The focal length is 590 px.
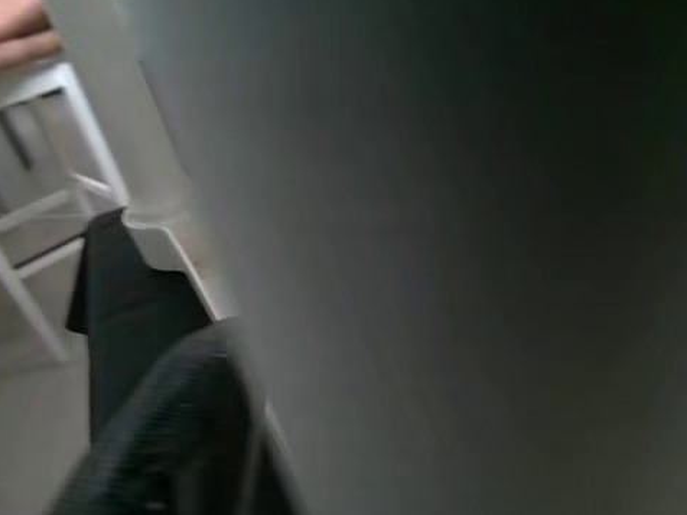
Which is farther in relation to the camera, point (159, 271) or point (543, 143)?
point (159, 271)

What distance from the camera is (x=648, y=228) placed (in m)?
0.048

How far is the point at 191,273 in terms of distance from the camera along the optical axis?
1.209 ft

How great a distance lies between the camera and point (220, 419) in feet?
0.235

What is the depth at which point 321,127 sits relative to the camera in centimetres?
5.0

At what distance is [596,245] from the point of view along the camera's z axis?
48 mm

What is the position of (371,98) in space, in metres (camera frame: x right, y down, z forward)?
(0.002, -0.013, 0.048)

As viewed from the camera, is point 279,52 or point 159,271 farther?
point 159,271

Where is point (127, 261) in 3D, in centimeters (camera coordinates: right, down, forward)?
(-15.1, 0.3, 41.0)

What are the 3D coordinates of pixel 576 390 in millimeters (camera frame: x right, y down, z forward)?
(22, 13, 55)

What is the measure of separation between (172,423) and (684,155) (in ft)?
0.194

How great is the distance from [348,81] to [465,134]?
11 millimetres

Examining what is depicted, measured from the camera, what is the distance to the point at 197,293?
358mm

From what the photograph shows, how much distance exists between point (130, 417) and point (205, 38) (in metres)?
0.043

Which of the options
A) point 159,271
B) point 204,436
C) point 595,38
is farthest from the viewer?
point 159,271

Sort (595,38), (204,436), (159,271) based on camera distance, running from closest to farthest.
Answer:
1. (595,38)
2. (204,436)
3. (159,271)

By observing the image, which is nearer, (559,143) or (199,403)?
(559,143)

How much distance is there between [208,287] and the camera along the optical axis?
0.350 meters

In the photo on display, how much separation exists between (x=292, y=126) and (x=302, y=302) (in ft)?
0.061

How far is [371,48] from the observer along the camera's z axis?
0.046 metres

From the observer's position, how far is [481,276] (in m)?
0.051

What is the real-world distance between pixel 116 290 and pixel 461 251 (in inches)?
14.47

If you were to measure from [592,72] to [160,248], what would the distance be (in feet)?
1.219
